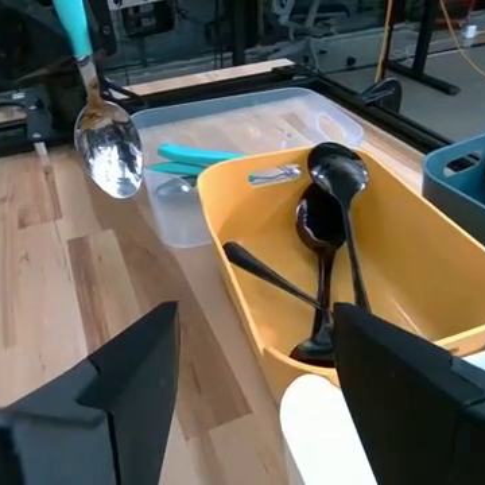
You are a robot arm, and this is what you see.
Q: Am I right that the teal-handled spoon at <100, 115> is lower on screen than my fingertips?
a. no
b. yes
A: a
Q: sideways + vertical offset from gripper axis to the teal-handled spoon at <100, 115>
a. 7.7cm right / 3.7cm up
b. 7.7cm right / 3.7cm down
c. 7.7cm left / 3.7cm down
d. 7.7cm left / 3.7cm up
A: d
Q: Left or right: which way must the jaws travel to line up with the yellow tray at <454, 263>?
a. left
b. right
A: b
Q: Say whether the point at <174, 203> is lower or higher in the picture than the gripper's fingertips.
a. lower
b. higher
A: b
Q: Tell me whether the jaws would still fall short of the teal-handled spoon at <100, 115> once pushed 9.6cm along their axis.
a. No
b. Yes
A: b
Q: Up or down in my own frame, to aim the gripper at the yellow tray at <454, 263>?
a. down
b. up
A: a
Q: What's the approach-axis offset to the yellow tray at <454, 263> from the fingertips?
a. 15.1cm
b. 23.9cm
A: a
